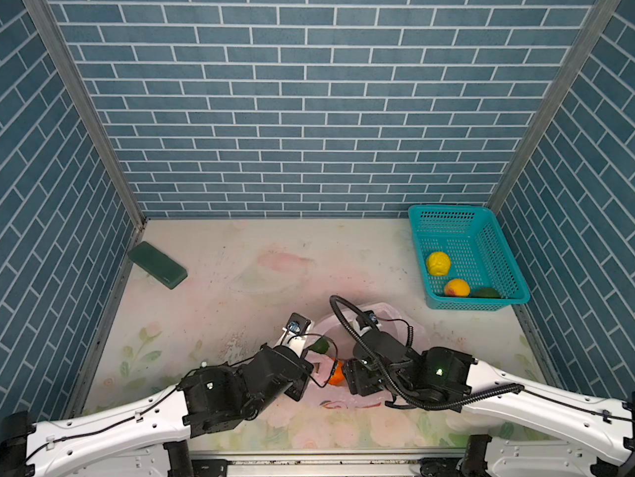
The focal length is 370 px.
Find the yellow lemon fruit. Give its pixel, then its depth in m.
(438, 262), 1.055 m
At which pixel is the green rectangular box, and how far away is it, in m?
(168, 272), 1.101 m
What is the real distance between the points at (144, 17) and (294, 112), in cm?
39.8
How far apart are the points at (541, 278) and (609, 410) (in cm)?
64.9
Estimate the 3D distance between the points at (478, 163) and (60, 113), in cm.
115.4
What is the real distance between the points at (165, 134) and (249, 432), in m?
0.812
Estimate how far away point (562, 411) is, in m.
0.453
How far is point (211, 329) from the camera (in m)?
0.980
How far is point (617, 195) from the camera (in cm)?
76.6
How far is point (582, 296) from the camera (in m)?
0.859
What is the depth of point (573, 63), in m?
0.864
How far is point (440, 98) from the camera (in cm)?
95.6
